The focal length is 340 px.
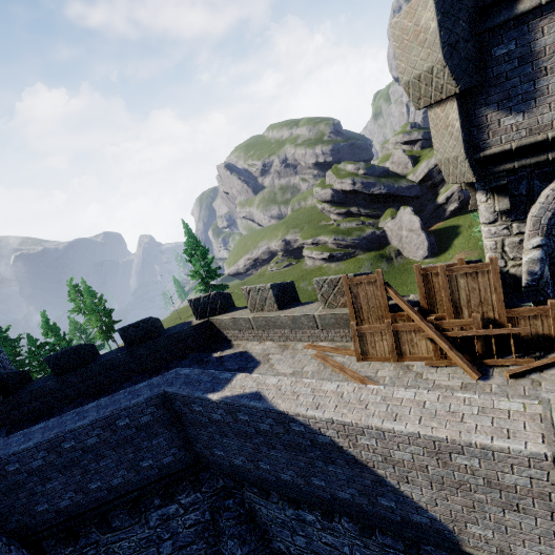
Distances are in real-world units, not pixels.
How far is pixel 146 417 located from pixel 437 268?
859 cm

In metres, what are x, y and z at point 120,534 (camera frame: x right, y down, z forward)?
(-4.98, 8.14, 10.36)

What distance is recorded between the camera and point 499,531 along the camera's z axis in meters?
5.22

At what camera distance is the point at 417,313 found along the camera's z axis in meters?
8.25

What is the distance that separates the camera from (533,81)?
6.12 meters

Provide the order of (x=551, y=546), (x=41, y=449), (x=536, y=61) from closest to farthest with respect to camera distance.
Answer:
1. (x=551, y=546)
2. (x=536, y=61)
3. (x=41, y=449)

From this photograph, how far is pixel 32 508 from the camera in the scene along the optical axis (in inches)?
357

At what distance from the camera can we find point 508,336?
24.9ft

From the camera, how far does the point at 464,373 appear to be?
7.56 metres

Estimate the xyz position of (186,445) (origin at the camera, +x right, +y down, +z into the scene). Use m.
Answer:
(-2.65, 4.88, 9.61)

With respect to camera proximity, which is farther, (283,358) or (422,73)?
(283,358)

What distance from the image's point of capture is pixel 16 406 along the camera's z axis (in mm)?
12313

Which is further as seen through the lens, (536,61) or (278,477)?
(278,477)

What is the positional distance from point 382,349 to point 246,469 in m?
4.70

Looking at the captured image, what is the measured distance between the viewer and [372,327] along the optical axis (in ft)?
29.2

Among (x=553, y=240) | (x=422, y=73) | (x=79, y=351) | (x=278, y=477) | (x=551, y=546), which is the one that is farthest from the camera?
(x=79, y=351)

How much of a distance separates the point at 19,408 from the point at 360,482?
41.9ft

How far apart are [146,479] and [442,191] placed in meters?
63.3

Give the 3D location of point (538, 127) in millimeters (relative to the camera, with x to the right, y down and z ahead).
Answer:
(4784, -2738, 6327)

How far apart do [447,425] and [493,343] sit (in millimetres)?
3289

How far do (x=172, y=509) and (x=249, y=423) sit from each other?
5.73 meters

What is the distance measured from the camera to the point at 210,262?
4364 centimetres
